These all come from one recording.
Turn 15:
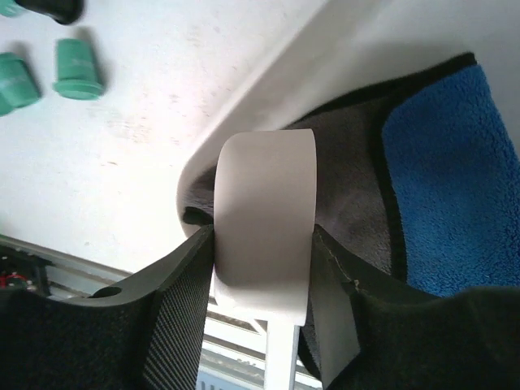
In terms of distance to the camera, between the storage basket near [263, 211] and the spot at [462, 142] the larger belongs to the spot at [462, 142].
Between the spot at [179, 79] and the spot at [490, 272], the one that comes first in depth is the spot at [490, 272].
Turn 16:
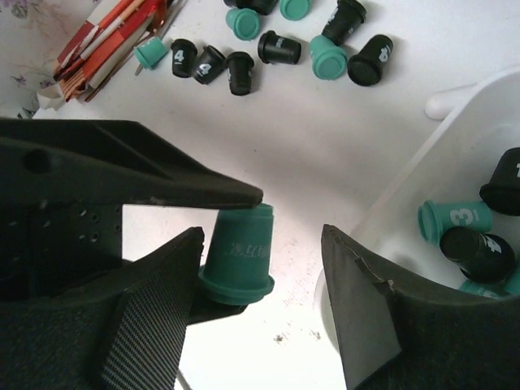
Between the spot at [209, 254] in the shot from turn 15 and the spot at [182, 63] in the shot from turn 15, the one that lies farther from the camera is the spot at [182, 63] in the shot from turn 15.
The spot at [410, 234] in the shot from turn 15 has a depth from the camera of 180mm.
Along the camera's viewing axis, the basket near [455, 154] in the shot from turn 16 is 262mm out.
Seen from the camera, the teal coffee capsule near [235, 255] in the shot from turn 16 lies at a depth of 135mm.
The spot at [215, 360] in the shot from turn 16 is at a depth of 313mm.
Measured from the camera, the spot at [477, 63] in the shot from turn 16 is 284mm away.
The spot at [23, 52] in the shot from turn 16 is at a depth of 582mm.
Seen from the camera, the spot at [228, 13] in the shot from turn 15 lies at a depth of 221mm.
